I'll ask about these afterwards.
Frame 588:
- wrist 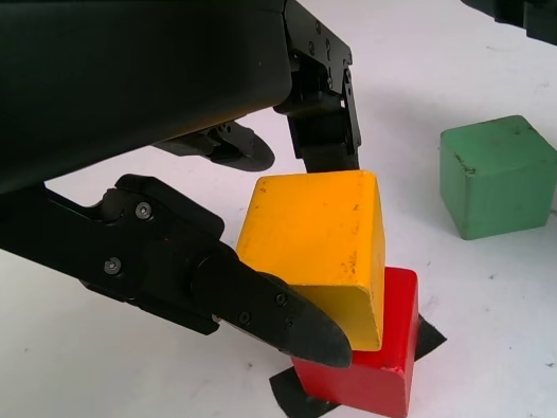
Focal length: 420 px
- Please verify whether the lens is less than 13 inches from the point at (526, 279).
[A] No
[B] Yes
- B
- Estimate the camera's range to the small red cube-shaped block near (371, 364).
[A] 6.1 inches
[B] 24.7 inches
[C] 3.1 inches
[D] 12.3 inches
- A
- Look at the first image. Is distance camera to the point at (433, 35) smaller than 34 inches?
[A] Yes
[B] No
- A
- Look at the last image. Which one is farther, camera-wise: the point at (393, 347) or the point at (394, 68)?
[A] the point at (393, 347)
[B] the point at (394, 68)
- B
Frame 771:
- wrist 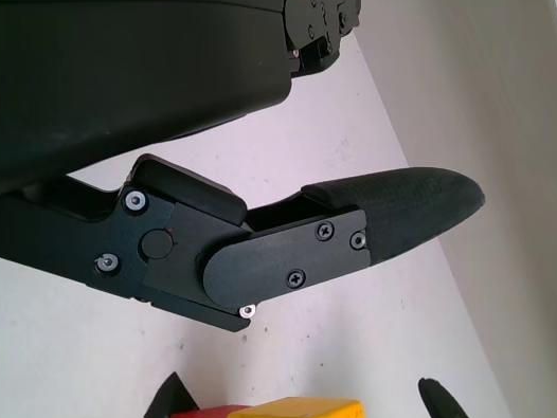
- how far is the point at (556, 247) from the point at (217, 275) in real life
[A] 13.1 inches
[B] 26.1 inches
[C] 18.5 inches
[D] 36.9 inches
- B
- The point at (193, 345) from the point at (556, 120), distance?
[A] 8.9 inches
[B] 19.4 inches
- B
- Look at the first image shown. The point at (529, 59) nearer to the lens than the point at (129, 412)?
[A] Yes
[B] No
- B
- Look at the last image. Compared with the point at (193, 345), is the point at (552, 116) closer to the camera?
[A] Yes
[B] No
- B
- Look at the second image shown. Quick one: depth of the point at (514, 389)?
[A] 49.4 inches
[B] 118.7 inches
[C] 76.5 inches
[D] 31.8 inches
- D
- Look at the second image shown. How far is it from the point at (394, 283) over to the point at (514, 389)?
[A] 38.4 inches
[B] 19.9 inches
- B
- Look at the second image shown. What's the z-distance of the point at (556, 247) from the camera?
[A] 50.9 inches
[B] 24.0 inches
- B
